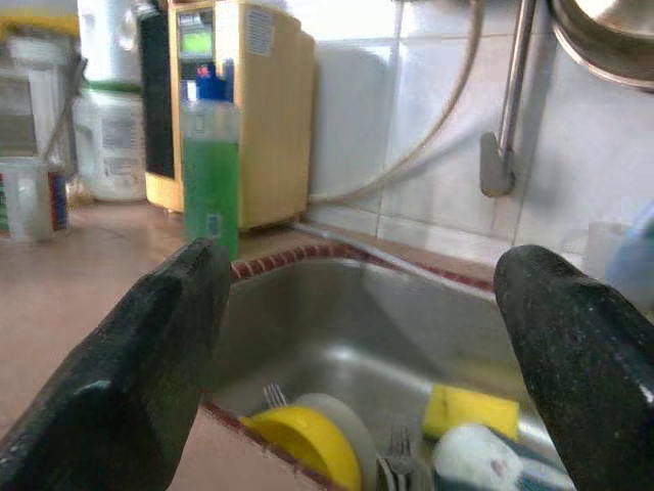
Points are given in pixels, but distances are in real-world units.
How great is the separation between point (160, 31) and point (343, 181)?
31.7 cm

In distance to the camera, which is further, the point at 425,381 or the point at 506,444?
the point at 425,381

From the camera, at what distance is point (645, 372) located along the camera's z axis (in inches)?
2.30

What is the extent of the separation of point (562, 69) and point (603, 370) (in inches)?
18.81

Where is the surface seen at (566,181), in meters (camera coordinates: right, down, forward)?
(0.270, -0.064, 0.455)

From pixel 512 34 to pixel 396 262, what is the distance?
290 mm

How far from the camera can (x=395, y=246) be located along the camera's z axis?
0.568 m

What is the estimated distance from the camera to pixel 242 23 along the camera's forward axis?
0.461 m

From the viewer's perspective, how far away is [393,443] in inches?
16.52

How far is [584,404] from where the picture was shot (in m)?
0.069

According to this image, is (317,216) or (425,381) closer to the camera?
(425,381)

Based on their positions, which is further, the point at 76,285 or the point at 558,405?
the point at 76,285

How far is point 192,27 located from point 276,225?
27.6cm

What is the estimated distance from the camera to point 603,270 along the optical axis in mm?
400

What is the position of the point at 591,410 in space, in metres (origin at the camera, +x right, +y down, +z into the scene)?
(0.044, 0.028, 0.067)

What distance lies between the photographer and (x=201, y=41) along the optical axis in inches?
19.59

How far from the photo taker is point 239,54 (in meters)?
0.469

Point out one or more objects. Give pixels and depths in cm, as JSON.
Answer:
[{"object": "yellow dish", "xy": [312, 443], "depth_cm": 28.3}]
